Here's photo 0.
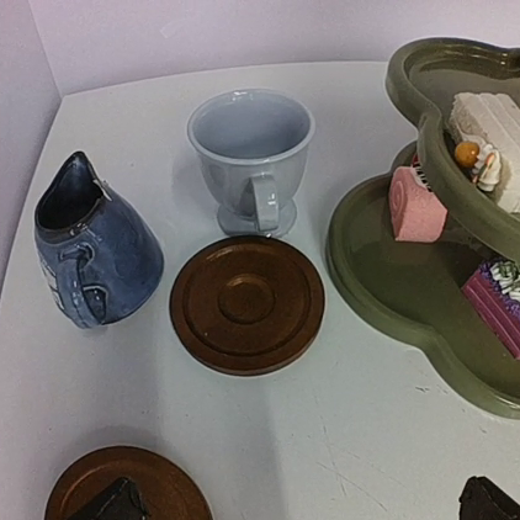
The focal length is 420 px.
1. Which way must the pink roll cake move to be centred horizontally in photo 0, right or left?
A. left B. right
A
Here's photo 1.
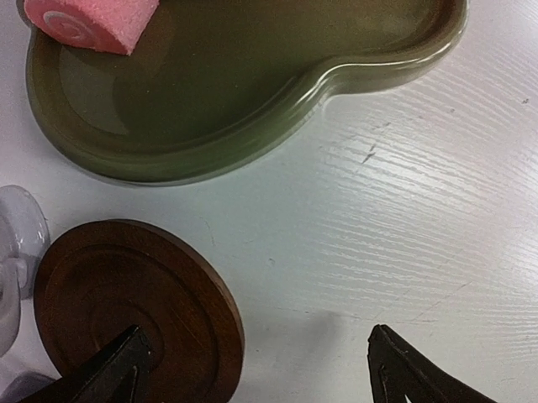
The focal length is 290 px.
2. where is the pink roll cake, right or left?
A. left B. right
A
